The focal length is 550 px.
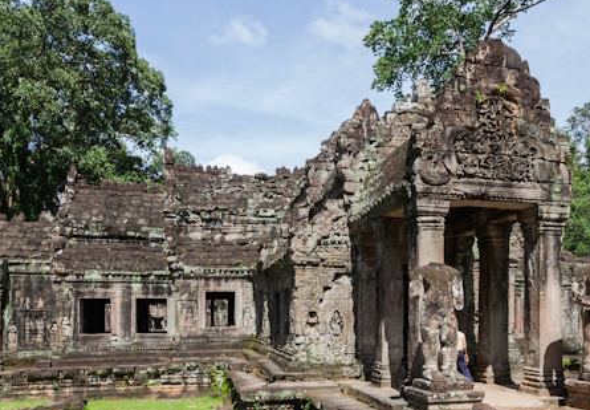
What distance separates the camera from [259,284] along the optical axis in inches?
655

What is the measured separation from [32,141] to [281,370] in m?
21.4

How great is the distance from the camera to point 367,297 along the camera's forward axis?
1048 cm

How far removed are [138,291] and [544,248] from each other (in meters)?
12.1

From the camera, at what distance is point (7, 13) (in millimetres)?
25012

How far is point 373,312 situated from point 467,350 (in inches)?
83.2

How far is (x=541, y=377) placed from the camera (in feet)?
26.4

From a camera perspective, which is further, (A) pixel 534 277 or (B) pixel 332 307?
(B) pixel 332 307

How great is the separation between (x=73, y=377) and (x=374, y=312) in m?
8.38

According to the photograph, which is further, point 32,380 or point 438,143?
point 32,380

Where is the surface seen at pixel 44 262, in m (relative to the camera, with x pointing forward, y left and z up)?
(16.46, 7.37, -1.69)

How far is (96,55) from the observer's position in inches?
1083

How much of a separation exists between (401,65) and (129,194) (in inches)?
536

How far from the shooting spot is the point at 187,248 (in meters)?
17.8

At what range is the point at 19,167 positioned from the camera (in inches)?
1101

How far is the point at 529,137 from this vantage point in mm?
8249

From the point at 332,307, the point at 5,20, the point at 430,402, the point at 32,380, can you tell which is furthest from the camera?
the point at 5,20

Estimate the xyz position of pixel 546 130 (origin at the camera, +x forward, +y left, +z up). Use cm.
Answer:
(841, -386, 113)

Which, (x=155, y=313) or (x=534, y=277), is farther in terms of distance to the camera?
(x=155, y=313)

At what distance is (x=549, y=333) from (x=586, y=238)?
1889 cm

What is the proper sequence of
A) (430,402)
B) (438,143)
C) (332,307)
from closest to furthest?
1. (430,402)
2. (438,143)
3. (332,307)

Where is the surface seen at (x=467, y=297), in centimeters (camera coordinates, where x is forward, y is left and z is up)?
(1114, -352, -190)

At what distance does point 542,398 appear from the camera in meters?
7.64
